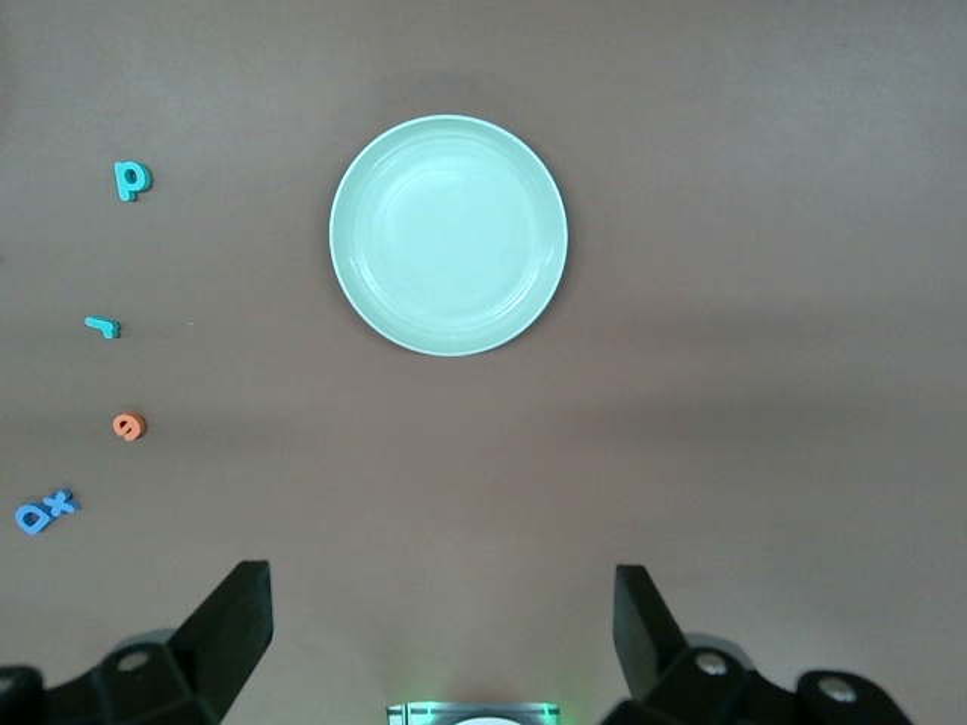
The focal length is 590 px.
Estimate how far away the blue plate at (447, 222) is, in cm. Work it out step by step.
Physical size: about 19.9 cm
Opposite edges: (447, 115), (447, 355)
Apparent size = 355 - 115 = 240 px
Depth = focal length * physical size / apparent size = 590 * 19.9 / 240 = 48.9 cm
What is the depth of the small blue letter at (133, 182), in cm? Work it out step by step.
Physical size: about 2.9 cm
Opposite edges: (131, 162), (135, 198)
Apparent size = sqrt((135 - 131)^2 + (198 - 162)^2) = 36 px
Depth = focal length * physical size / apparent size = 590 * 2.9 / 36 = 47.5 cm
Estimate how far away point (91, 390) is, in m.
0.554
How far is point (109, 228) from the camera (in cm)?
51.0
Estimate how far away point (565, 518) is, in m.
0.591
